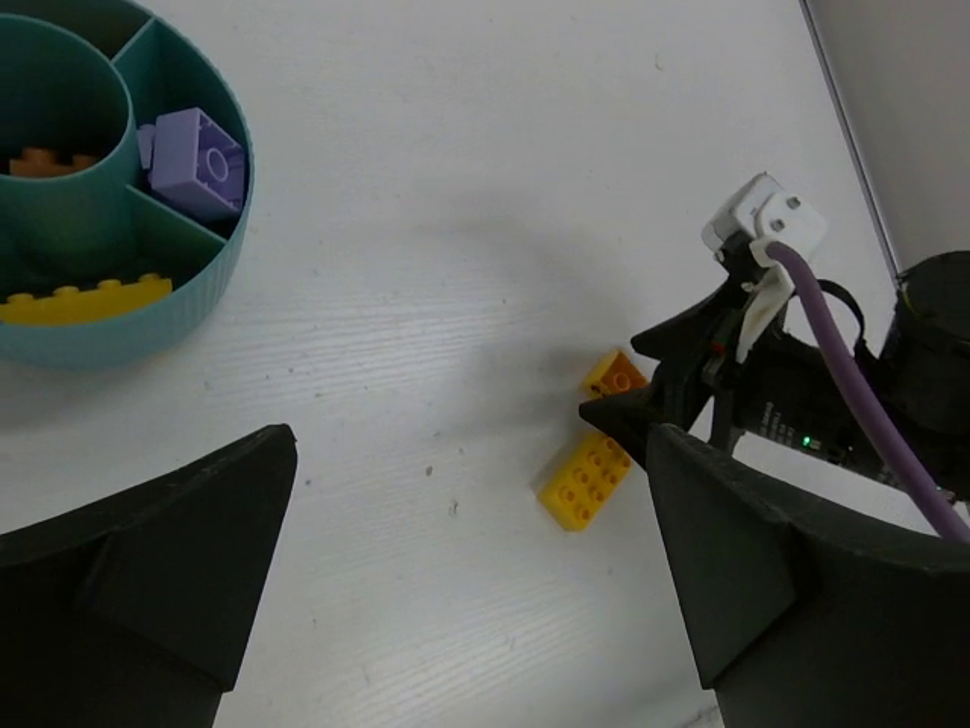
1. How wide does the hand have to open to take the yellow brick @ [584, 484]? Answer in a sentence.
The real width of the yellow brick @ [584, 484] is roughly 3.5 centimetres.
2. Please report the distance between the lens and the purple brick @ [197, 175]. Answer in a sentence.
From the viewpoint of this photo, the purple brick @ [197, 175] is 23.4 centimetres away.
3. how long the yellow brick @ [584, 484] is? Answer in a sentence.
The physical length of the yellow brick @ [584, 484] comes to roughly 6.6 centimetres.
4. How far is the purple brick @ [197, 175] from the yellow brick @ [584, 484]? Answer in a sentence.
The vector from the purple brick @ [197, 175] to the yellow brick @ [584, 484] has a length of 27.2 centimetres.
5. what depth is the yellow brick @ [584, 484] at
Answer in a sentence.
In this image, the depth of the yellow brick @ [584, 484] is roughly 37.7 centimetres.
